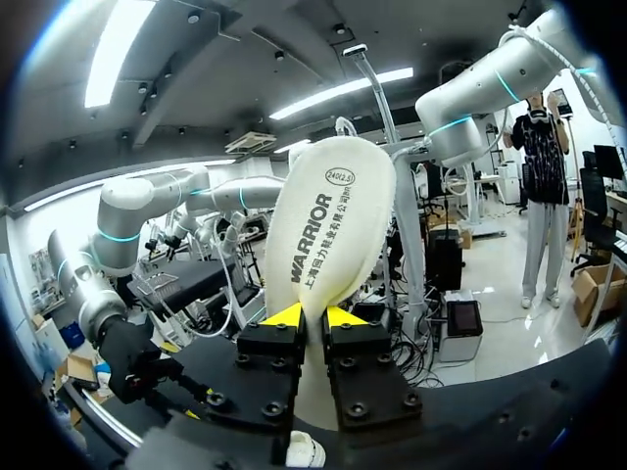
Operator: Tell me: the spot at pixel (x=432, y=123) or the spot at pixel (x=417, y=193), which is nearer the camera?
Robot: spot at pixel (x=432, y=123)
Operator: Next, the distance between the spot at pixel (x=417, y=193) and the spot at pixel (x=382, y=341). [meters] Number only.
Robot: 0.962
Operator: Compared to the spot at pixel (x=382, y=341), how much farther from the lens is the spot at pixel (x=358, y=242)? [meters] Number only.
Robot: 0.036
